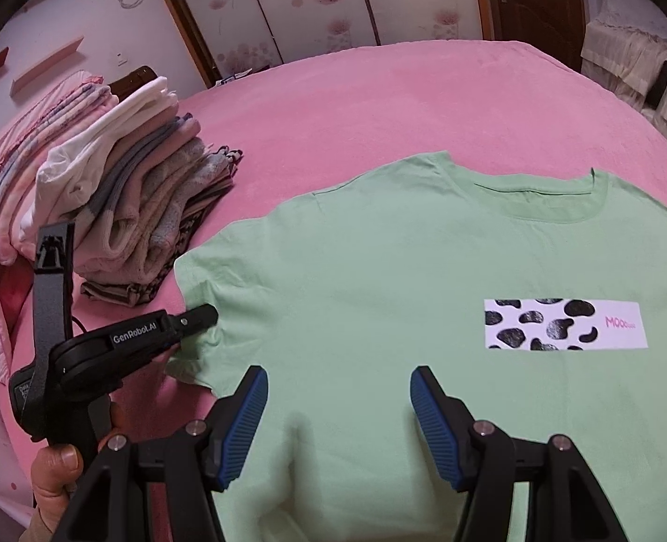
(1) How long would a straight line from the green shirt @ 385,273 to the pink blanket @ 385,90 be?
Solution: 438 mm
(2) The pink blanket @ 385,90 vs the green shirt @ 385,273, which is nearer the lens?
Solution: The green shirt
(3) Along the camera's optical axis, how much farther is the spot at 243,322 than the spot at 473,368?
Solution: 64 mm
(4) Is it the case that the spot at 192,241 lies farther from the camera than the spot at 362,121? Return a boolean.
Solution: False
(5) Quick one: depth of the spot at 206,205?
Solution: 343 mm
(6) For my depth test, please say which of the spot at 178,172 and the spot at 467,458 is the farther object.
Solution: The spot at 178,172
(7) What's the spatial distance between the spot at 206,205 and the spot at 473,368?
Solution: 346 mm
